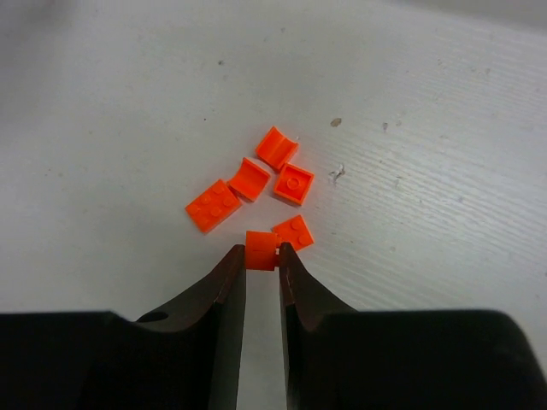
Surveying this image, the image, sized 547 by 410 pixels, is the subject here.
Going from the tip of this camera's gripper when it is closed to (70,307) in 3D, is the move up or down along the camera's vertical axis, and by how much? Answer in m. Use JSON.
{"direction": "down", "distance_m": 0.035}

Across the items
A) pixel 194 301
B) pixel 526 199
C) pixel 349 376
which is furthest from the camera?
pixel 526 199

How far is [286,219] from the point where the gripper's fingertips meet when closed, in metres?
0.028

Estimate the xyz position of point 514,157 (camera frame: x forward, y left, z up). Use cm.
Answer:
(16.3, -11.7, 2.4)

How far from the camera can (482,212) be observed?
162 millimetres

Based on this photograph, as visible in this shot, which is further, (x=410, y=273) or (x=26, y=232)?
(x=26, y=232)

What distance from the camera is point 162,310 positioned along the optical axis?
3.06 inches

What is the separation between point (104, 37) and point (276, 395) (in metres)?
0.214

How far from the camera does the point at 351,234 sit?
6.60 inches

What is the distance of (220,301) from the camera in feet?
0.273

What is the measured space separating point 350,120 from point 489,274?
100 millimetres

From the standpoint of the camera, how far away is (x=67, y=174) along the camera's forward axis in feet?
0.607

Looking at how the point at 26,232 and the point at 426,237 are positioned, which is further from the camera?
the point at 26,232

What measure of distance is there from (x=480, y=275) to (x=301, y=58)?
0.141 m

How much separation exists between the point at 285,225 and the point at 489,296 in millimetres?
103

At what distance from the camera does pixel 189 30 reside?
7.26 inches

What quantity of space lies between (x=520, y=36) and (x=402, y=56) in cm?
5.8

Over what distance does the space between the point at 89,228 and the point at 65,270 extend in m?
0.026

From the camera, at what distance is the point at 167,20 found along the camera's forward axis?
0.186 metres

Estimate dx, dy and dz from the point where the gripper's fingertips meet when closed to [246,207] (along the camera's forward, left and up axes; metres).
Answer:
(0.025, 0.009, 0.019)

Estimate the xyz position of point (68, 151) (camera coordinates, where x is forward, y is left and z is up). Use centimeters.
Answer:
(18.6, 11.5, 3.1)

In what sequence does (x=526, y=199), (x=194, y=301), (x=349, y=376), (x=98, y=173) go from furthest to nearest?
(x=98, y=173)
(x=526, y=199)
(x=194, y=301)
(x=349, y=376)

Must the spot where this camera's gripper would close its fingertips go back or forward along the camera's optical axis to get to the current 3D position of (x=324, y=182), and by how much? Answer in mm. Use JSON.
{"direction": "forward", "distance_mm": 22}

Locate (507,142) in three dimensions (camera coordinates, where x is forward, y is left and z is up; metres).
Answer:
(0.164, -0.114, 0.032)

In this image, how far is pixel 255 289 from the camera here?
0.170 meters

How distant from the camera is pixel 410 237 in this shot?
0.165 m
